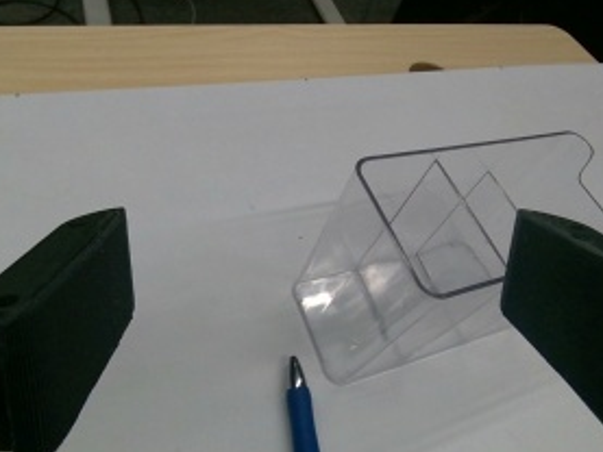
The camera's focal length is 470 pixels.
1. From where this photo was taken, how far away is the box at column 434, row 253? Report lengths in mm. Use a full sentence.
The box at column 434, row 253 has a depth from the camera of 227 millimeters.
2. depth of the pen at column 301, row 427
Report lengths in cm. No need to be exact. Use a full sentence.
From where the picture was taken, the pen at column 301, row 427 is about 21 centimeters away.
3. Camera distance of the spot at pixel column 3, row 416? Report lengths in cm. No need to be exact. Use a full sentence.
The estimated depth of the spot at pixel column 3, row 416 from the camera is 6 centimeters.
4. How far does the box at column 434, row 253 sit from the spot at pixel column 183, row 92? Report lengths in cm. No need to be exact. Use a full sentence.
The spot at pixel column 183, row 92 and the box at column 434, row 253 are 20 centimeters apart.
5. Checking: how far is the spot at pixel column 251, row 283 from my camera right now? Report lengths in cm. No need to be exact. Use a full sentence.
The camera is separated from the spot at pixel column 251, row 283 by 26 centimeters.
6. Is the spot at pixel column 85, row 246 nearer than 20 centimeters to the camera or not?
Yes.
